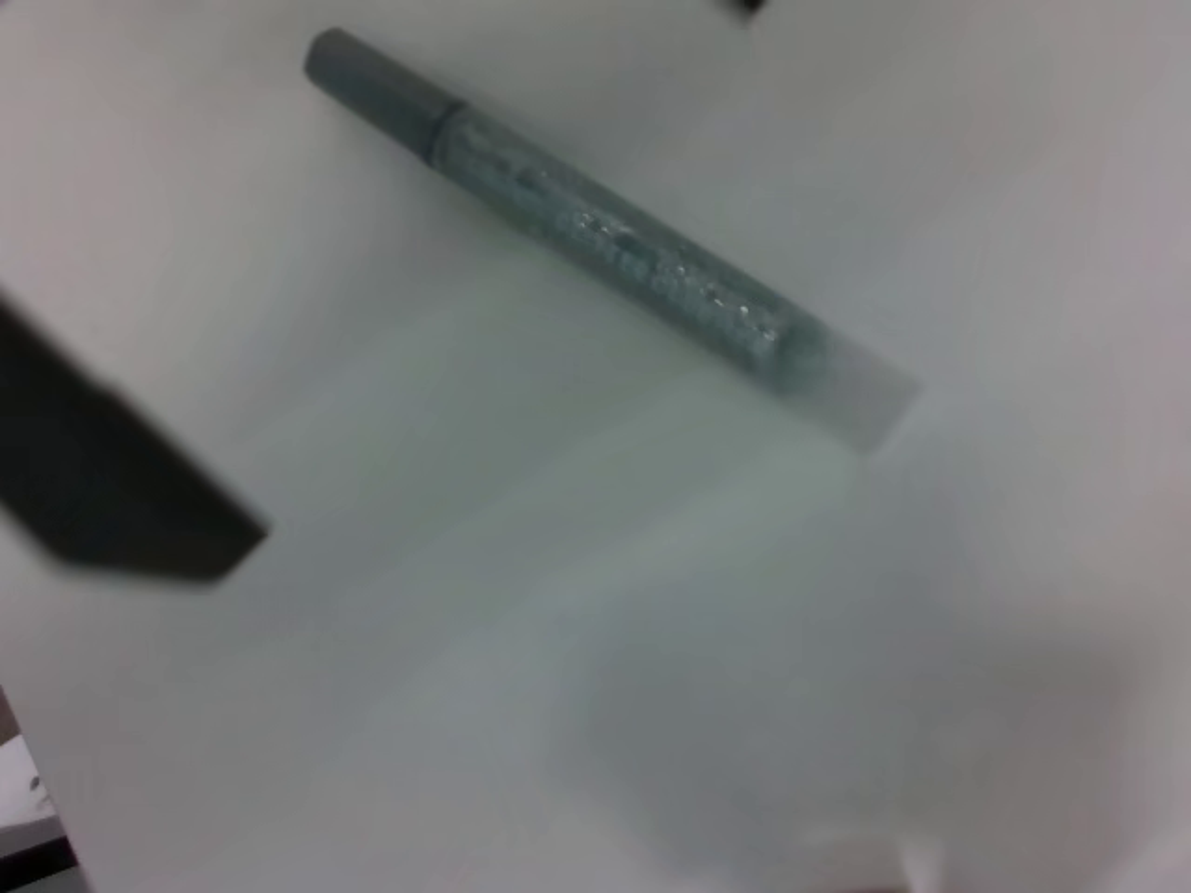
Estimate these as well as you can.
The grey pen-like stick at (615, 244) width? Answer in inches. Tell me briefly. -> Around 0.5 in, I'd say.
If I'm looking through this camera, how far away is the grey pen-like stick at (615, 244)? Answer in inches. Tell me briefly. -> Somewhere near 7.8 in.
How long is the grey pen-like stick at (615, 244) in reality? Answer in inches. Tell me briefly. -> Around 5.2 in long.
